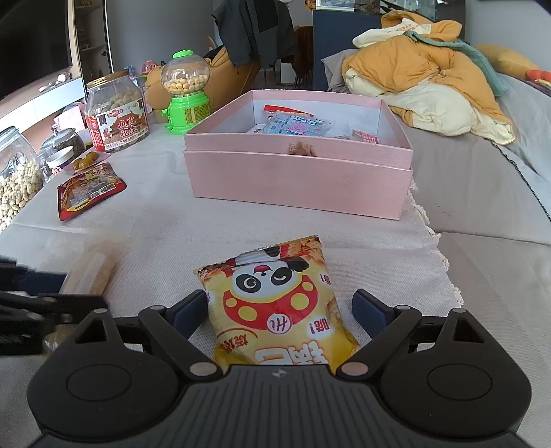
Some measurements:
Point (448, 310) further away than point (280, 111)?
no

Need depth of point (97, 116) from the camera. Roughly is fine.
about 33 cm

Tell me the distance from the camera to point (433, 309). Roughly is fine.
about 15 cm

Estimate the distance from the camera to point (124, 301). Roughly is fine.
about 16 cm

What's the depth of point (268, 67) in this frame? Roughly is fine.
about 123 cm

